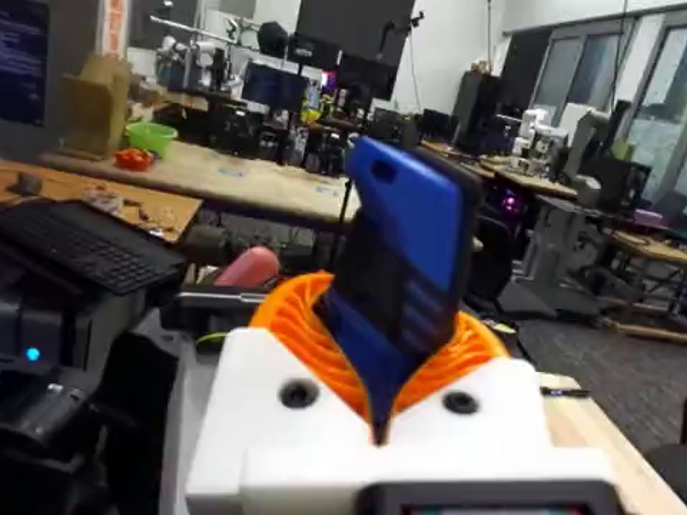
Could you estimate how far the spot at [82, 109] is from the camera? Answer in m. 2.038 m
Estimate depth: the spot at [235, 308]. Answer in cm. 26.4 cm
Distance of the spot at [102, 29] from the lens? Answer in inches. 87.8 in
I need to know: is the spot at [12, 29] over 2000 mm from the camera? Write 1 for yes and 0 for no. 0
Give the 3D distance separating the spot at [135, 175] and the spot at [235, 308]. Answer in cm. 190.3 cm
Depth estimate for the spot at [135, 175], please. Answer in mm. 1991 mm
